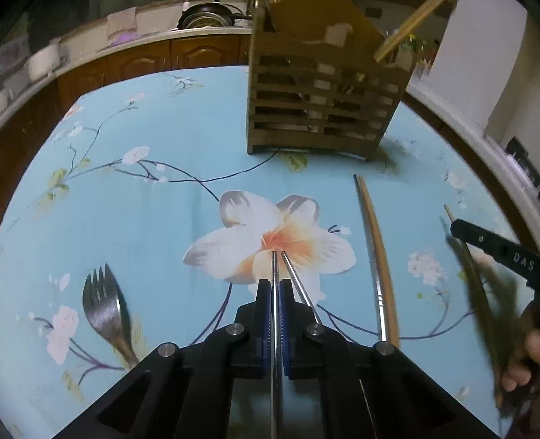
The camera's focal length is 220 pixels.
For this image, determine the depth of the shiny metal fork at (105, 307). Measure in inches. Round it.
4 inches.
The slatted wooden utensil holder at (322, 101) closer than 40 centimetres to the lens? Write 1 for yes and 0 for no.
1
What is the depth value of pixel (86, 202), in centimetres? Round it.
15 centimetres.
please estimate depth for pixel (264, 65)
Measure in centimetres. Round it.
16 centimetres.
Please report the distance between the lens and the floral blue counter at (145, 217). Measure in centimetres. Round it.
15 centimetres.
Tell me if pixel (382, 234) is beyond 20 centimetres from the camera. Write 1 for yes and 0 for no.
0
